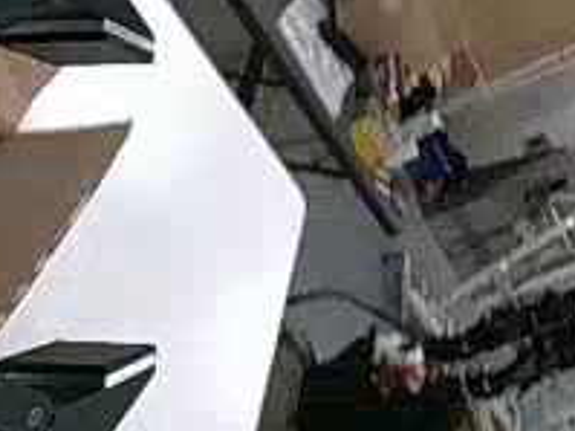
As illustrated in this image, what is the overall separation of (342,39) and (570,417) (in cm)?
391.9

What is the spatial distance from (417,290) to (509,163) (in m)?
1.814

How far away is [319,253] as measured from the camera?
3.060 meters

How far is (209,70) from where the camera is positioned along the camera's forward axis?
90.8 cm

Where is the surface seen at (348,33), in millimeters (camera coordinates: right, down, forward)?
(184, -541, 1854)

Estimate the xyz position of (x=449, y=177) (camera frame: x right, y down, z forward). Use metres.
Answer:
(1.339, -0.311, 5.042)

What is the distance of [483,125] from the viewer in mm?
5012

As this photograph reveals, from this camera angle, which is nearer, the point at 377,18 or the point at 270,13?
the point at 270,13

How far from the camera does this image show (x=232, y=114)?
0.922 m

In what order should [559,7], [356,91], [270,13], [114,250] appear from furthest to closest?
1. [559,7]
2. [356,91]
3. [270,13]
4. [114,250]

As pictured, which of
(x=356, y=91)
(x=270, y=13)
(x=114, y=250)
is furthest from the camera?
(x=356, y=91)

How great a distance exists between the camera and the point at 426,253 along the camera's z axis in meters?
4.451

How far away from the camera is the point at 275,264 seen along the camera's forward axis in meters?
0.851

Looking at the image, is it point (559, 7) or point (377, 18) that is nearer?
point (377, 18)

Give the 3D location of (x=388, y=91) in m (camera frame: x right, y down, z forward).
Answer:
(0.282, -0.344, 1.712)

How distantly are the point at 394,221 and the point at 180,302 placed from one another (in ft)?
3.376

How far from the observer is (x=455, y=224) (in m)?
5.017

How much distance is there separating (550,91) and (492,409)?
8.252 ft

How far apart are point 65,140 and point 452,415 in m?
1.112

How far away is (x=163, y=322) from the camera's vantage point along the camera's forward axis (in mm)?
643

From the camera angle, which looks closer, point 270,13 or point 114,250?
point 114,250

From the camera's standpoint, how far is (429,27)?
1858mm

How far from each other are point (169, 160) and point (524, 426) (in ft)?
15.868
